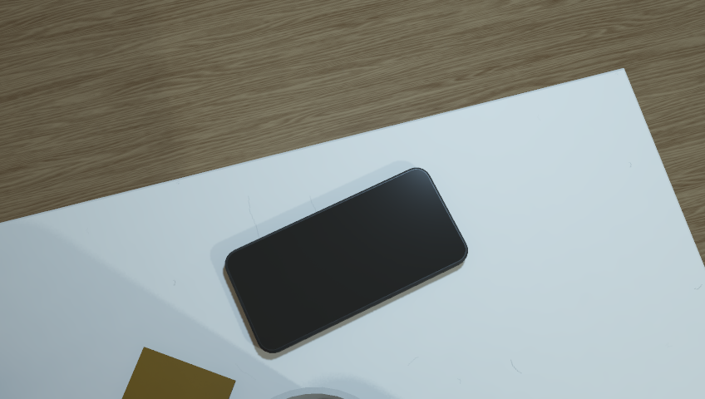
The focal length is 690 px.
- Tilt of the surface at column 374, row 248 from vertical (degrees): 90 degrees
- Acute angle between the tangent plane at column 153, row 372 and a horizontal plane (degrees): 0 degrees
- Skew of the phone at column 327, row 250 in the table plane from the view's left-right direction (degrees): 26 degrees
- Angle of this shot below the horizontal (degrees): 75 degrees
